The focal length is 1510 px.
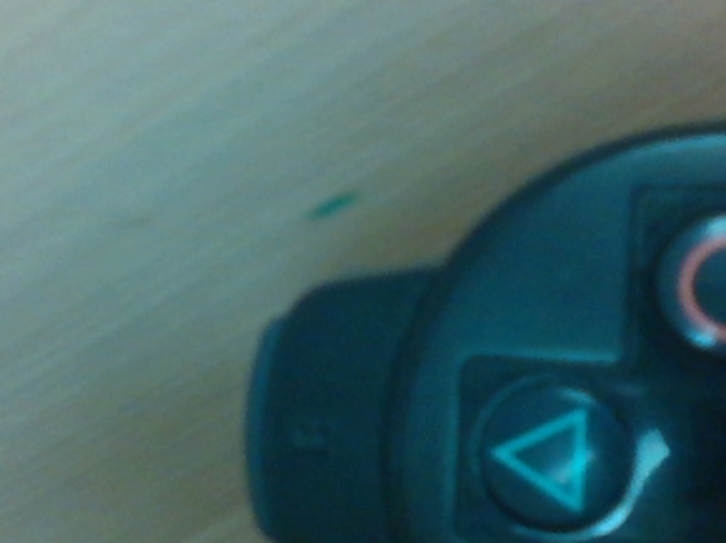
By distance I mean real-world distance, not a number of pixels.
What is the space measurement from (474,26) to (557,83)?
12mm

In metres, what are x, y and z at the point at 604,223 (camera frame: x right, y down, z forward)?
(0.018, -0.003, 0.112)

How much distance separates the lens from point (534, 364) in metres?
0.112

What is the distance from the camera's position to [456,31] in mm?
175

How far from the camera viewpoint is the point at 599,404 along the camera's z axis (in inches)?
4.34

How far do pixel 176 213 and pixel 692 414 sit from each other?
0.084 metres

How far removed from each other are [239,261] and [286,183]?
1.1cm

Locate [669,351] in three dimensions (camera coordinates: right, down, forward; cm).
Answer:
(2.2, 0.6, 11.0)

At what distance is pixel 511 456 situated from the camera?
111 mm

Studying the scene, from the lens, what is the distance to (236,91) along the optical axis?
17.6cm

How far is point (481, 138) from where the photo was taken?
0.577ft

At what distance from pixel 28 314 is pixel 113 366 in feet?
0.039

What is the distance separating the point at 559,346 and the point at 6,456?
9.1cm

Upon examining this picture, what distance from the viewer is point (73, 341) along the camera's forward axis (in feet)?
0.590

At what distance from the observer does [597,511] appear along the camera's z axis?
0.110 meters

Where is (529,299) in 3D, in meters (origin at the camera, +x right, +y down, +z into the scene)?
(0.012, 0.002, 0.113)

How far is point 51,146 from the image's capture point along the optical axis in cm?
17.7

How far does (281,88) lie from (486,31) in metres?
0.024
